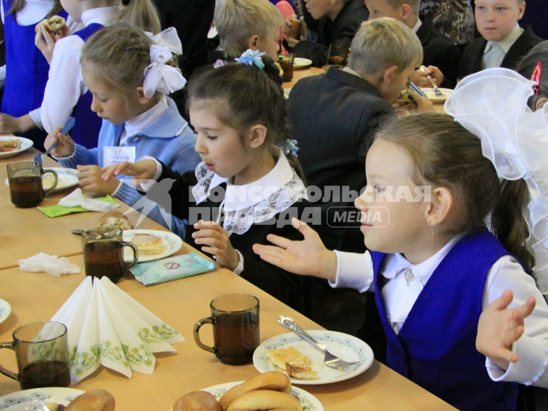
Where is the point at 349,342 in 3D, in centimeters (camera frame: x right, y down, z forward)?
(15, 27, 128)

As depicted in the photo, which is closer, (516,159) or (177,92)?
(516,159)

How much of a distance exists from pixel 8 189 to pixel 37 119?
98cm

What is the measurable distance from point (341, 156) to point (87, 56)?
110 centimetres

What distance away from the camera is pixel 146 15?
2912 millimetres

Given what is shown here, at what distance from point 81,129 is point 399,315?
207 centimetres

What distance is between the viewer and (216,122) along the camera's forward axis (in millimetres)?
2119

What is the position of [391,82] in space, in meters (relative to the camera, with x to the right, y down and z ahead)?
(0.54, -0.56, 3.00)

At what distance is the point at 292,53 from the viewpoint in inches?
205

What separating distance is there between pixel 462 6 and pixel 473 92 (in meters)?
4.04

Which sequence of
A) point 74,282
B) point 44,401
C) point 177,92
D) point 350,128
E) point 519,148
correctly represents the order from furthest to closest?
point 177,92
point 350,128
point 74,282
point 519,148
point 44,401

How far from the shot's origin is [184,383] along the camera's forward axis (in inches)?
45.9

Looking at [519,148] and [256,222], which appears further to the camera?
[256,222]

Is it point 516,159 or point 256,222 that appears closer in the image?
point 516,159

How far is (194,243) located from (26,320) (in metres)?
1.01

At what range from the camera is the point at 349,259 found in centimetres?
165

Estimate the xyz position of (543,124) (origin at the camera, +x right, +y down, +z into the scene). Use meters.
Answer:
(0.53, -0.16, 1.29)

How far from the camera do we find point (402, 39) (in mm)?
2952

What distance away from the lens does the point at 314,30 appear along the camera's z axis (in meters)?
5.98

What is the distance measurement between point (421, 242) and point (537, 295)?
10.7 inches

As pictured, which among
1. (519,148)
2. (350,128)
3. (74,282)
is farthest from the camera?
(350,128)

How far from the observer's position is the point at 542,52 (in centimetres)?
235

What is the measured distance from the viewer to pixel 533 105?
2134 millimetres
